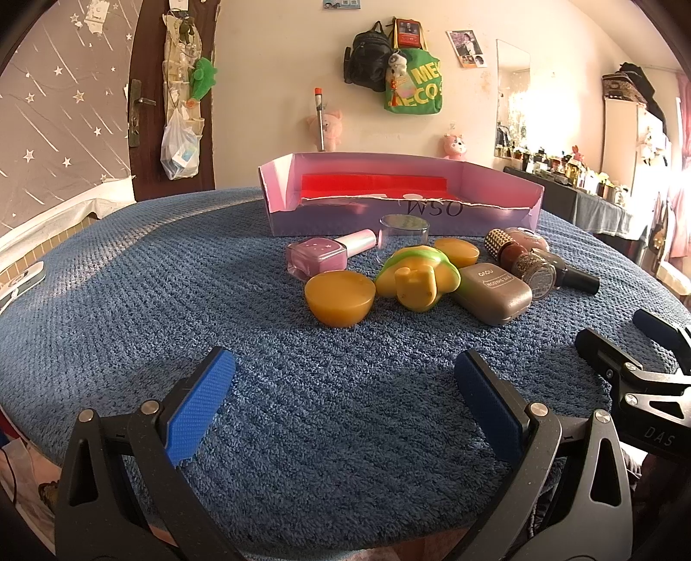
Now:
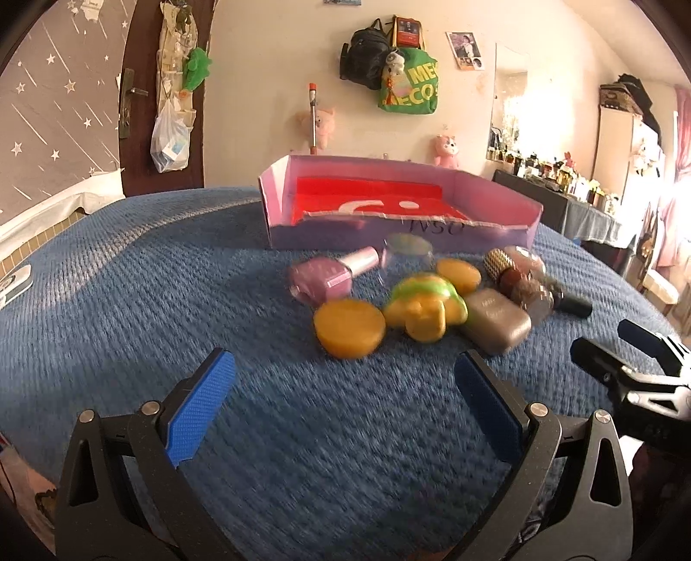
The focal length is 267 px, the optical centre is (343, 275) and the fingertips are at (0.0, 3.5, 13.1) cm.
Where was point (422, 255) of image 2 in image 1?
[417, 231]
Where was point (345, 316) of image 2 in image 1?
[336, 283]
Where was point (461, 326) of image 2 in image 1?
[455, 294]
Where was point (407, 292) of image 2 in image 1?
[398, 260]
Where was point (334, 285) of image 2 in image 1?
[327, 259]
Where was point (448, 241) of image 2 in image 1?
[448, 223]
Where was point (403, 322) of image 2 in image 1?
[395, 290]
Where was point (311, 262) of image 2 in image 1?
[308, 241]
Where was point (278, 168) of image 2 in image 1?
[281, 163]
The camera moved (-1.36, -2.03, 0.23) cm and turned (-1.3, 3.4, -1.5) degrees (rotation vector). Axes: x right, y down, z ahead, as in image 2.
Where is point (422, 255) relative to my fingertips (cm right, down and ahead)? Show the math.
Same point in image 1: (417, 231)
Lens distortion: small
Corrected for the turn = (417, 231) rotated by (1.3, -3.4, 1.5) degrees = (402, 227)
Parallax in y = 227 - 255 = -28 px
Pixels from centre = 227 - 275 = -48 px
Depth = (focal length · move down - pixels from centre · move ahead) / parallax = (267 · (-2.03) - (-48) · 0.23) / (-28) = (-542.01 - (-11.04)) / (-28) = -530.97 / (-28) = 19.0 cm
Right of the camera ≈ 5.8 cm
Down from the camera ≈ -1.4 cm
From the fingertips = (right, down, depth) - fingertips = (5.8, -1.4, 19.0) - (0.0, 3.5, 13.1) = (5.8, -4.9, 5.9) cm
If I closed now, would that point be between the fingertips? no
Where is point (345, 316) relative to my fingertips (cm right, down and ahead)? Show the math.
Same point in image 1: (336, 283)
Lens distortion: small
Corrected for the turn = (336, 283) rotated by (1.3, -3.4, 1.5) degrees = (320, 277)
Parallax in y = 277 - 316 = -39 px
Pixels from centre = 277 - 275 = 2 px
Depth = (focal length · move down - pixels from centre · move ahead) / parallax = (267 · (-2.03) - 2 · 0.23) / (-39) = (-542.01 - 0.46) / (-39) = -542.47 / (-39) = 13.9 cm
Right of the camera = (x - centre x) · depth / focal length = (345 - 343) · 13.9 / 267 = 0.1 cm
Down from the camera = (y - centre y) · depth / focal length = (316 - 275) · 13.9 / 267 = 2.1 cm
From the fingertips = (right, down, depth) - fingertips = (0.1, 2.1, 13.9) - (0.0, 3.5, 13.1) = (0.1, -1.4, 0.8) cm
If I closed now, would that point be between the fingertips? maybe
